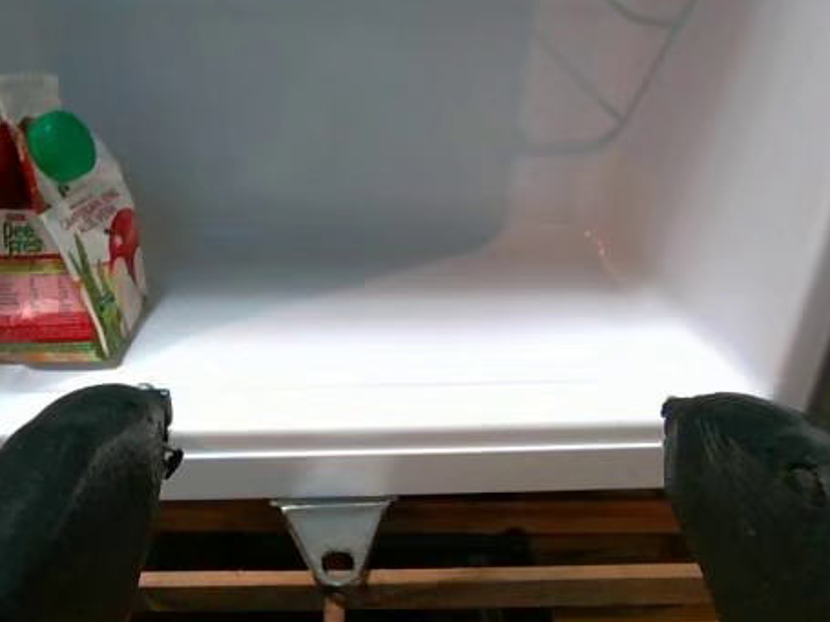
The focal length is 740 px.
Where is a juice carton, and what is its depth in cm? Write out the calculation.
Position in the image: (44, 247)
Endpoints: (46, 75), (46, 365)
Apparent span = 365 - 75 = 290 px
Actual span ≈ 12.5 cm
Distance from the camera = focal length * actual span / apparent span = 740 * 12.5 / 290 = 31.9 cm
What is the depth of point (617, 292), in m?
0.383
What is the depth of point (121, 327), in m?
0.337
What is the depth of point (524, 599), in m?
0.286
